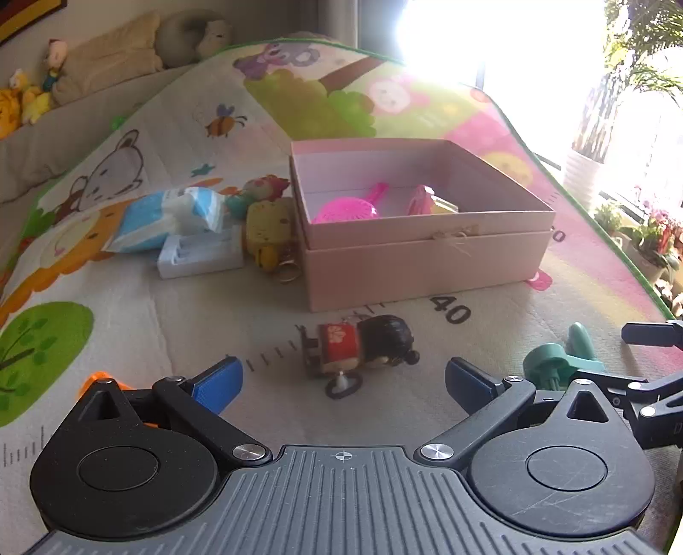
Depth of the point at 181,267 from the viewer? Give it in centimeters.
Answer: Approx. 24.1 centimeters
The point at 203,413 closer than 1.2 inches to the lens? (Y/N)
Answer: N
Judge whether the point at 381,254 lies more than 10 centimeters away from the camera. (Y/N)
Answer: Y
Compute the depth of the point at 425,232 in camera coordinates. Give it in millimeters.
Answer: Approx. 193 millimeters
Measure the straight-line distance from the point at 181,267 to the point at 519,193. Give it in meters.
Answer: Approx. 0.299 meters
